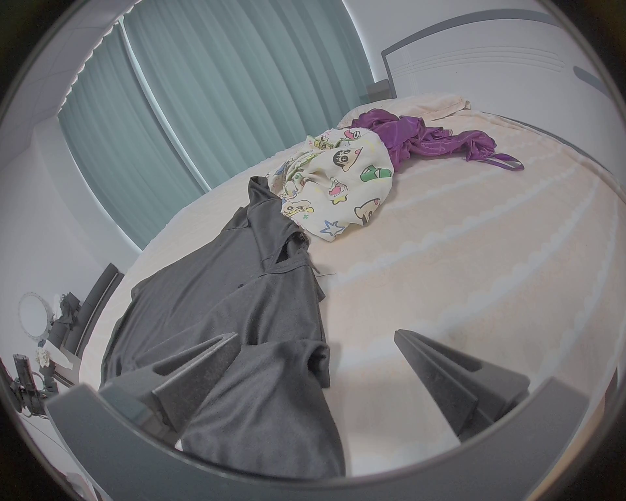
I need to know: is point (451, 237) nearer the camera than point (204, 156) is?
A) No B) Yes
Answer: B
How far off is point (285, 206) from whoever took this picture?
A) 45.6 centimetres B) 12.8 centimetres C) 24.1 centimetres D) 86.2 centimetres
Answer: C
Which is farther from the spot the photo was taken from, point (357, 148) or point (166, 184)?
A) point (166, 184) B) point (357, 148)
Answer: A
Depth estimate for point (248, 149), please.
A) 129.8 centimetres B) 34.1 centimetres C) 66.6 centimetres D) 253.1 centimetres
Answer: A
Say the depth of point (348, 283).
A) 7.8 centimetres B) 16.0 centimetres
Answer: B
